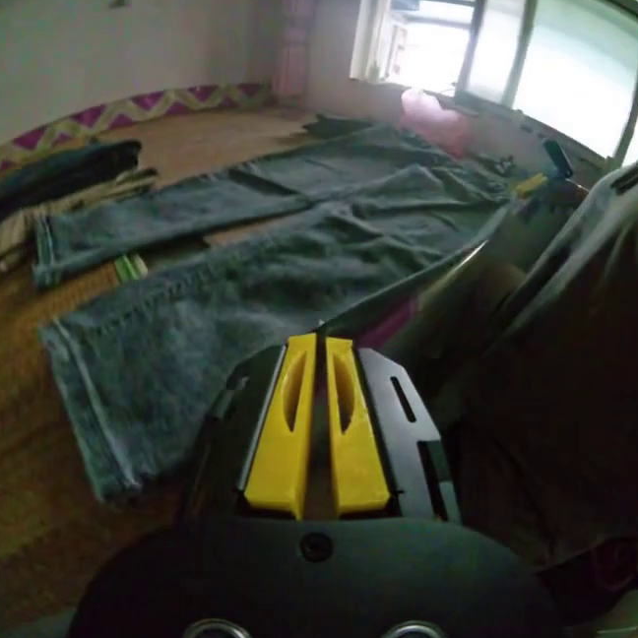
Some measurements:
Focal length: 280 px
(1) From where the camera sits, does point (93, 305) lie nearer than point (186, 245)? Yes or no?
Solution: Yes.
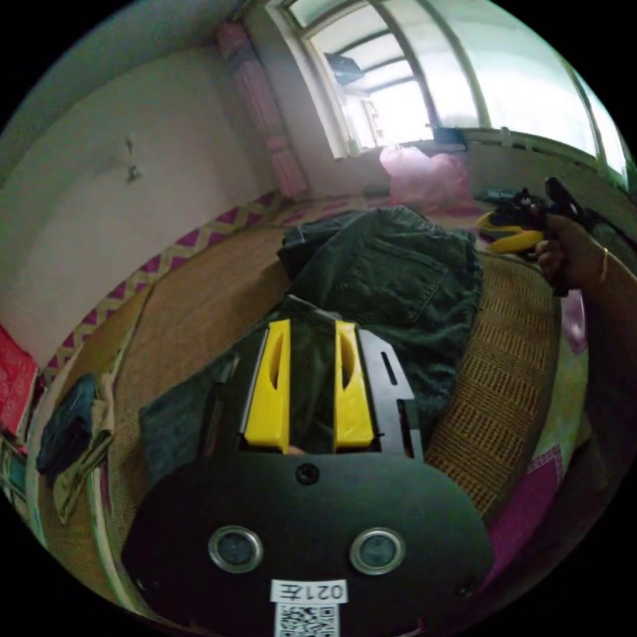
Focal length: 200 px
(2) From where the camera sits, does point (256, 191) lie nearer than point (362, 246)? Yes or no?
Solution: No.
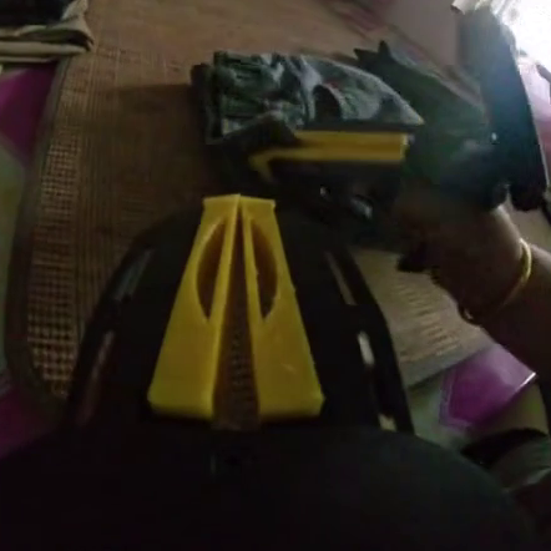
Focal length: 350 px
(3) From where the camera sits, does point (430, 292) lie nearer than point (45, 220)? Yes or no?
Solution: No.
